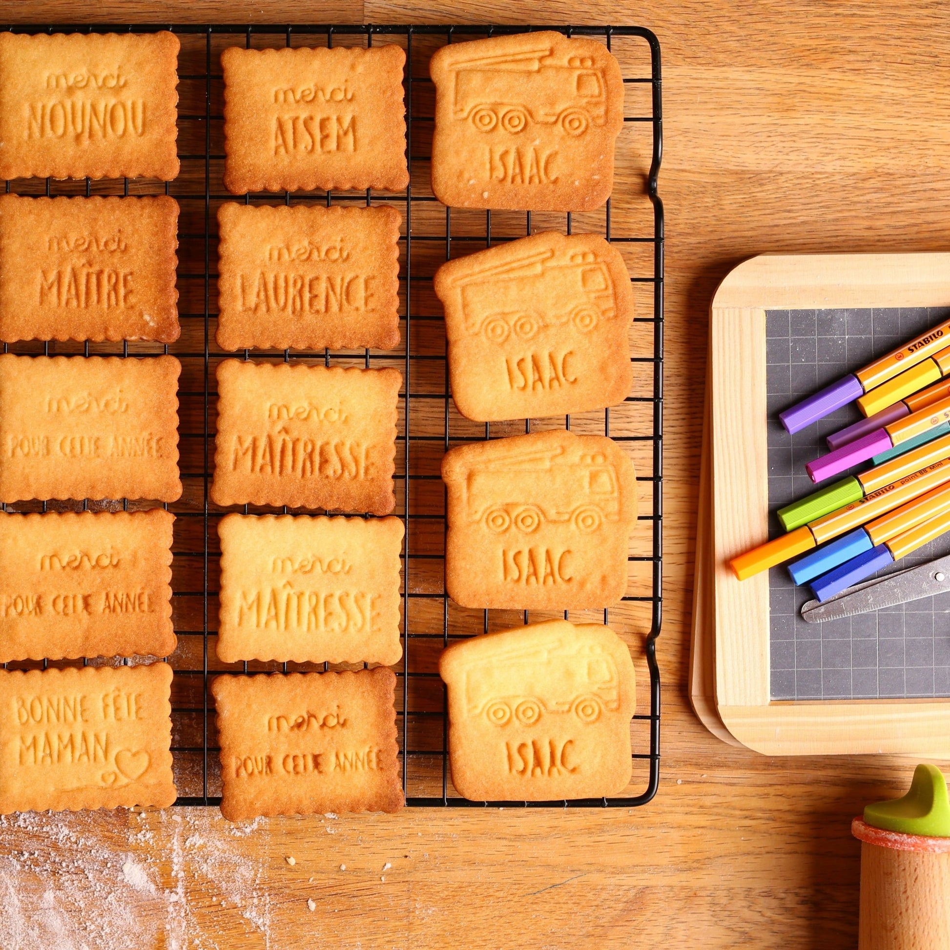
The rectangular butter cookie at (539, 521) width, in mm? 67 mm
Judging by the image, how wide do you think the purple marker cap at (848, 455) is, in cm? 0.8 cm
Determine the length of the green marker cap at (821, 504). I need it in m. 0.033 m
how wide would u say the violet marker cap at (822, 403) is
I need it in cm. 0.9 cm
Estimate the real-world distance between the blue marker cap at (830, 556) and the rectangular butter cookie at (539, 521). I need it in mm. 113 mm
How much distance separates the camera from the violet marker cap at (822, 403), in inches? 19.7 in
